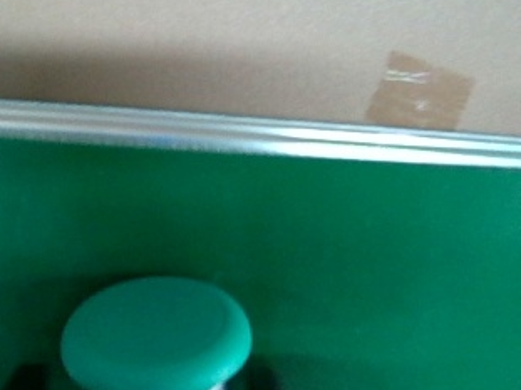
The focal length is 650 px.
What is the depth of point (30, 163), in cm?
14.2
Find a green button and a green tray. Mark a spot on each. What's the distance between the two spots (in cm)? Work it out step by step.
Green button: at (149, 342), depth ≈ 13.3 cm
Green tray: at (493, 307), depth ≈ 15.5 cm
Offset in the image plane ≈ 8.1 cm
Depth offset = 15.5 - 13.3 = 2.2 cm
Distance = √(offset in the image plane² + depth offset²) = √(8.1² + 2.2²) = 8.4 cm
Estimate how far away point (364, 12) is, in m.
0.198
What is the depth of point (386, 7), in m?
0.198
